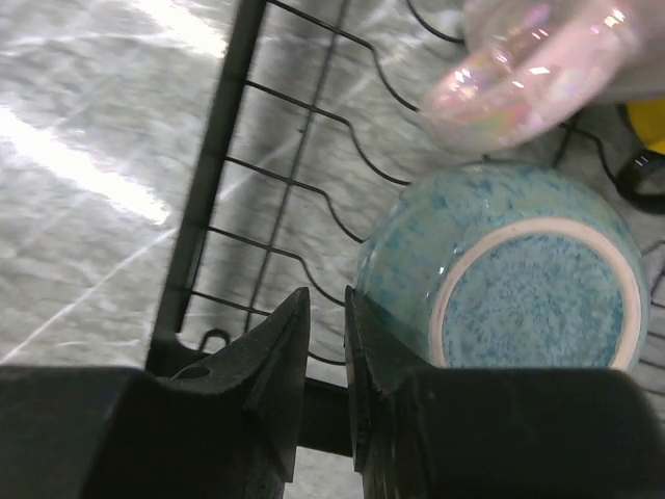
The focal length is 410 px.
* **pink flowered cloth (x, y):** not found
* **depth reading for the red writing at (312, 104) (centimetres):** no red writing in this image
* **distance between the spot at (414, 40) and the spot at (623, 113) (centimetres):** 12
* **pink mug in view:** Y
